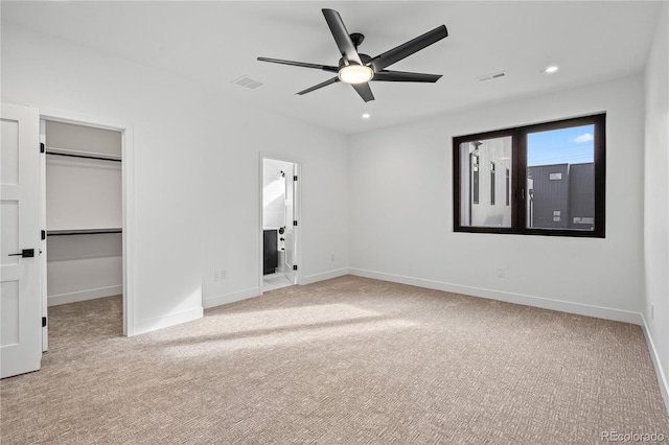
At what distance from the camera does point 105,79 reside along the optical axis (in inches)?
123

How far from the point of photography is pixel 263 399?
216 cm

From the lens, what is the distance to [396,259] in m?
5.73

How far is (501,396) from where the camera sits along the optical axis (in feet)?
7.19

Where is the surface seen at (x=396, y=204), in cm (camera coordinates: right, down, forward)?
(111, -33, 572)

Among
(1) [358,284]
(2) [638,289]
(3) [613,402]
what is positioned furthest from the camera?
(1) [358,284]

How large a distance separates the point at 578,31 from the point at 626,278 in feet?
9.05

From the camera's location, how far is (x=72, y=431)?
1.84 metres

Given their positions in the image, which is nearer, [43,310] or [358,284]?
[43,310]

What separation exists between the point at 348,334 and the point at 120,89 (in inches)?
133

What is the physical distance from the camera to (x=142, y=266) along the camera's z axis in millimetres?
3355

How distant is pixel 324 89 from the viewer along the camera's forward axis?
13.3 feet

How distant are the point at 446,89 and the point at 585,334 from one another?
314 centimetres

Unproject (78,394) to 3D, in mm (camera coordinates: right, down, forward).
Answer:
(-1770, 1191, 2225)

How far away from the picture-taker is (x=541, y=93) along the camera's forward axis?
4.15 meters

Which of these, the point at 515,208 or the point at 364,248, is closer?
the point at 515,208

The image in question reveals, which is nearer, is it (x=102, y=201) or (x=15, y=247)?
(x=15, y=247)

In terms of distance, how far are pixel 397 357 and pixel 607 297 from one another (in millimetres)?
2863

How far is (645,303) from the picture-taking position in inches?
133

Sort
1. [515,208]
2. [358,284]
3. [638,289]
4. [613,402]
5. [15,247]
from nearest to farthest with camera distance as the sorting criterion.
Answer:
[613,402] < [15,247] < [638,289] < [515,208] < [358,284]

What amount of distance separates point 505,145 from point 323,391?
13.9ft

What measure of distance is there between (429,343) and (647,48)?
344cm

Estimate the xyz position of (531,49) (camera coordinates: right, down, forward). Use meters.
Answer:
(1.86, -1.63, 3.03)
